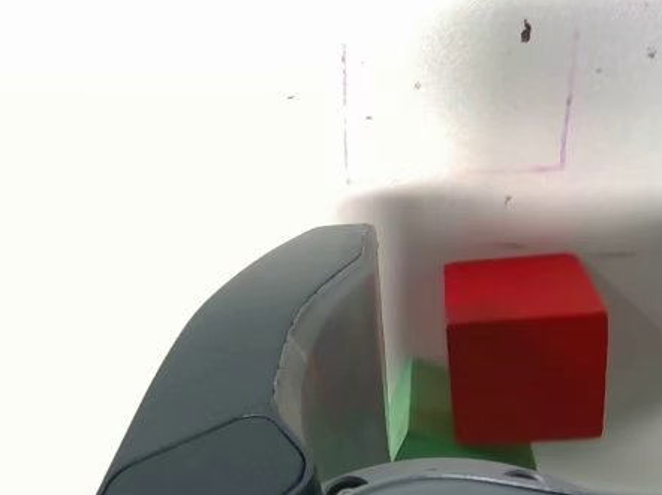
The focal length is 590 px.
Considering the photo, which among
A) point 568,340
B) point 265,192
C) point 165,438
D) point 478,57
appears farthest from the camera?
point 265,192

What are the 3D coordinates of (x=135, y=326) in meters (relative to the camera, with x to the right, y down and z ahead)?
(-0.069, 0.028, 0.209)

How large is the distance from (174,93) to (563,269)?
123 millimetres

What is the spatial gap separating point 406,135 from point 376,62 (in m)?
0.022

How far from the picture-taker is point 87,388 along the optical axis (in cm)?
22.4

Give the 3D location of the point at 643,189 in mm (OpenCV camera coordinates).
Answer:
(90, -17, 163)

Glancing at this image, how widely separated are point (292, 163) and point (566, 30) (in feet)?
0.274

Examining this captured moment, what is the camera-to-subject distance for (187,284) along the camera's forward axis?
0.199 meters

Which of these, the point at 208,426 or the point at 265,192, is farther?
the point at 265,192

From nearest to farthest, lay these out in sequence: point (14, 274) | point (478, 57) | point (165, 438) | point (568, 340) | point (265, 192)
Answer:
point (165, 438) → point (568, 340) → point (478, 57) → point (265, 192) → point (14, 274)

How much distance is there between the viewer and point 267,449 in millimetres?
71

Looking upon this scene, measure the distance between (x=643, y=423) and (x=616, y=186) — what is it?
0.290ft

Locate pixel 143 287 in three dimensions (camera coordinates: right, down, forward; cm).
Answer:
(-6.4, 1.4, 20.3)

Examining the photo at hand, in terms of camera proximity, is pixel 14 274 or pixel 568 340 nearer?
pixel 568 340

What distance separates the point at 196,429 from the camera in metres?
0.075

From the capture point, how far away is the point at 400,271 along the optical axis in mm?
185

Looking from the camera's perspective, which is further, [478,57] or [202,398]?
[478,57]

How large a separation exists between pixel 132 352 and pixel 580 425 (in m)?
0.153

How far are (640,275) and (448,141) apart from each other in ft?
0.239

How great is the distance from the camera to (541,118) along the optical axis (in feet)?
0.528

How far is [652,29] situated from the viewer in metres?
0.148

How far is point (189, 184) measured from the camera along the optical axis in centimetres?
18.5

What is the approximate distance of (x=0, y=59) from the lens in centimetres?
18.0
